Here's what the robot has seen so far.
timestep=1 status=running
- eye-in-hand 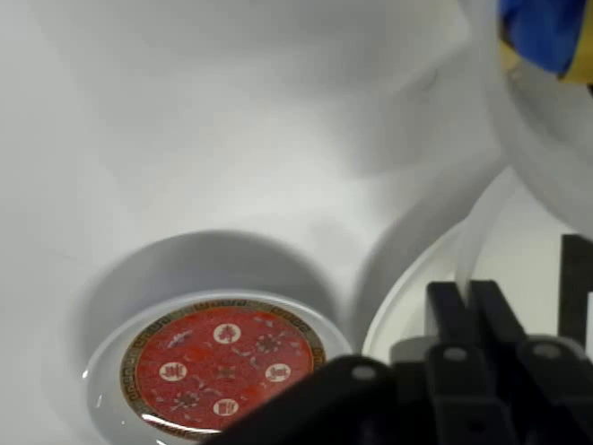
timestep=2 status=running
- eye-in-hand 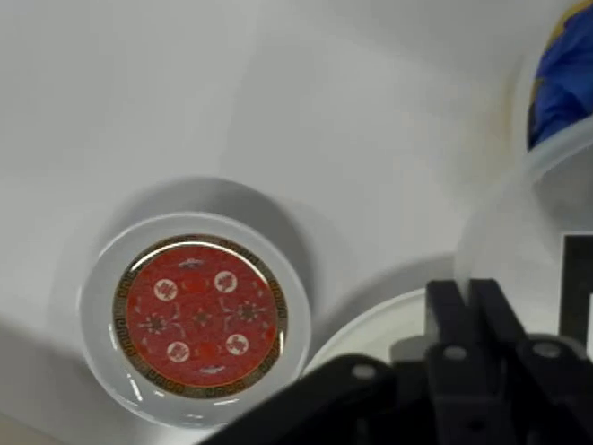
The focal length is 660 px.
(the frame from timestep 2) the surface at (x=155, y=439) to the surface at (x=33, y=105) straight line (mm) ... 141
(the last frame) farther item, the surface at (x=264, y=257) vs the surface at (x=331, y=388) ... surface at (x=264, y=257)
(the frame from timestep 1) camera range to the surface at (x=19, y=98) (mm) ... 170
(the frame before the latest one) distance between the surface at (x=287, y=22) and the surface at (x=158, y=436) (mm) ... 148
